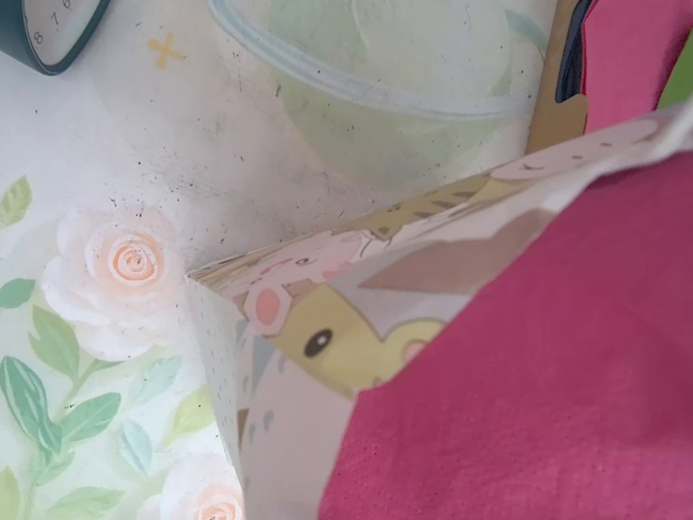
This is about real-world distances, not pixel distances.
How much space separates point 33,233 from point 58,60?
0.10 m

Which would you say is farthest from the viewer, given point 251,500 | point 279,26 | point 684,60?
point 684,60

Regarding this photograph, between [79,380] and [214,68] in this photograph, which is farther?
[214,68]

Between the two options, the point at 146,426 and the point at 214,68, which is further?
the point at 214,68

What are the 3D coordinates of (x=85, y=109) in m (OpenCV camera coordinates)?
(-0.167, -0.089, 0.289)

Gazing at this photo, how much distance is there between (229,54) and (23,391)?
24.6 cm

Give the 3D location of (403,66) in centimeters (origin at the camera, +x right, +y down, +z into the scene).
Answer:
(3.9, -13.3, 37.2)

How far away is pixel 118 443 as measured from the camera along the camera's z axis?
282mm

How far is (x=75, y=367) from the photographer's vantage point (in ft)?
0.91

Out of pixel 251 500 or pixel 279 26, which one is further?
pixel 279 26

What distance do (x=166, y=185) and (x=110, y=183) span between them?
0.114 ft

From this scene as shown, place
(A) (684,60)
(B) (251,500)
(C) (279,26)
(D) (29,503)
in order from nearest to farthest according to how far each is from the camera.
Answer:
1. (B) (251,500)
2. (D) (29,503)
3. (C) (279,26)
4. (A) (684,60)

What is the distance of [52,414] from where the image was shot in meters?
0.27

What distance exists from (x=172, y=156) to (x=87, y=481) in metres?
0.21

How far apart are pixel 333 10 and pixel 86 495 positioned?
1.163 feet

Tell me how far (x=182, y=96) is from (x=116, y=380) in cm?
18.1

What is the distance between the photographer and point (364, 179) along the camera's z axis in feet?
1.17

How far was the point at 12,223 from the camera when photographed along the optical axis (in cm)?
26.9

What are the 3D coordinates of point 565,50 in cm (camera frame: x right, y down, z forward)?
(16.3, -14.7, 39.6)

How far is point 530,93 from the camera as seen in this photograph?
16.22 inches

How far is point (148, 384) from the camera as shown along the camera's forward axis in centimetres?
29.1

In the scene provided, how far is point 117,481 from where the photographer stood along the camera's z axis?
0.919 feet

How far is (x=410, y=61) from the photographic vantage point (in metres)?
0.38
